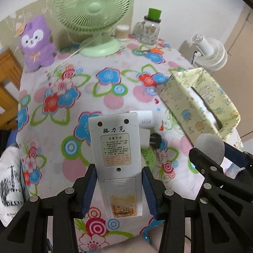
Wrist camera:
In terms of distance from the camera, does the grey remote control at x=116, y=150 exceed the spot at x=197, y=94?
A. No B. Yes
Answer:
A
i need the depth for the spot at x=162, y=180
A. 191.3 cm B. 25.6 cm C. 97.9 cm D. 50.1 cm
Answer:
B
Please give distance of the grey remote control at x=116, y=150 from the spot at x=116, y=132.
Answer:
1.7 cm
